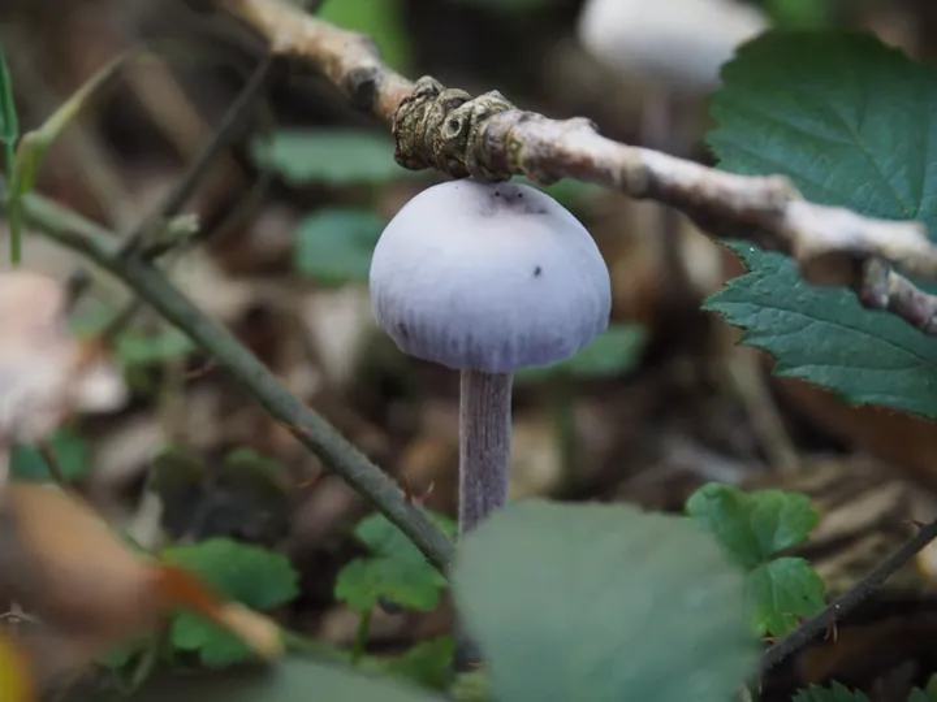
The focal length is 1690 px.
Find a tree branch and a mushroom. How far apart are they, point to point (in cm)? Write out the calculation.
Tree branch: pixel (242, 371), depth ≈ 19.3 cm
Mushroom: pixel (487, 306), depth ≈ 15.0 cm
Gap in the image plane ≈ 2.8 cm
Depth gap = 19.3 − 15.0 = 4.3 cm
Straight-line distance = √(gap in the image plane² + depth gap²) = √(2.8² + 4.3²) = 5.1 cm
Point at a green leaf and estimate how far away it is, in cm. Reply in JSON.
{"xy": [329, 157], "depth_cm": 30.1}
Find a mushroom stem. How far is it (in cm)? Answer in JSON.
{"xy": [483, 445], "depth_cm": 17.2}
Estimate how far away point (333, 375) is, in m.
0.293
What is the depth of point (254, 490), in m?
0.208
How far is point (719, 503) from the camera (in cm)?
17.4
